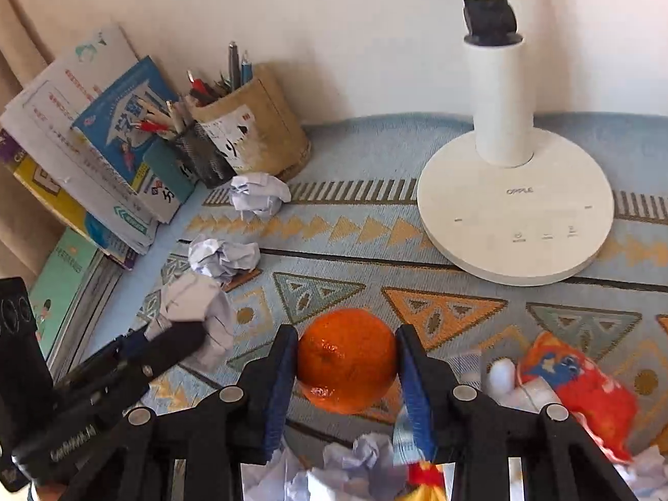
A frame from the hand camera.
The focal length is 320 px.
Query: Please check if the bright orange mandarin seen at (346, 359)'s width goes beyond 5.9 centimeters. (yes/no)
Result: No.
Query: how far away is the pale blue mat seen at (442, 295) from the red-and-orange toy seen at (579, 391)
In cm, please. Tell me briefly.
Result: ~11.0 centimeters
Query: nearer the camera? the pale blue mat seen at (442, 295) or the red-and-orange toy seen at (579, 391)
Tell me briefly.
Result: Looks like the red-and-orange toy.
